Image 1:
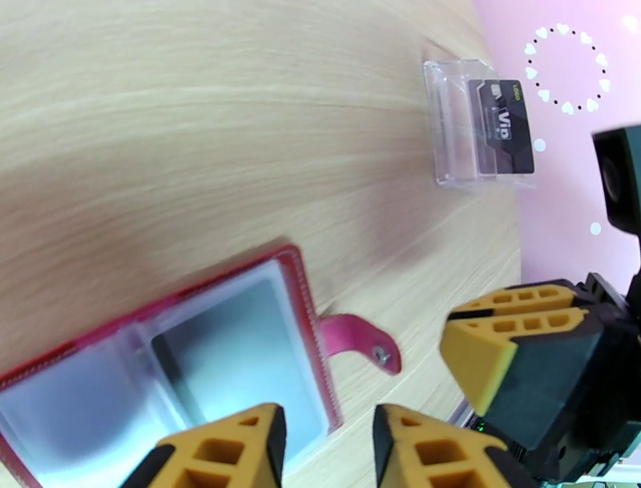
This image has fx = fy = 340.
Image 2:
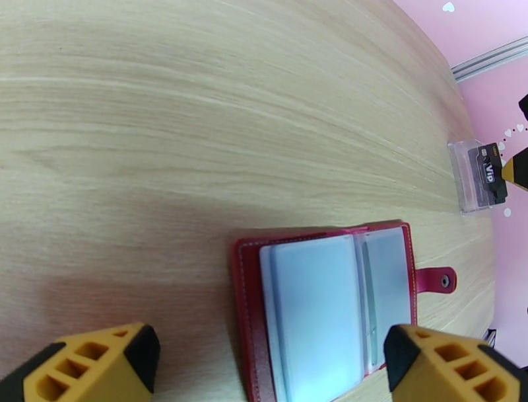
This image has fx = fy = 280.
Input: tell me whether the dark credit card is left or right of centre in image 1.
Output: Right
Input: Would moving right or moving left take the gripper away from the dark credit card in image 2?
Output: Left
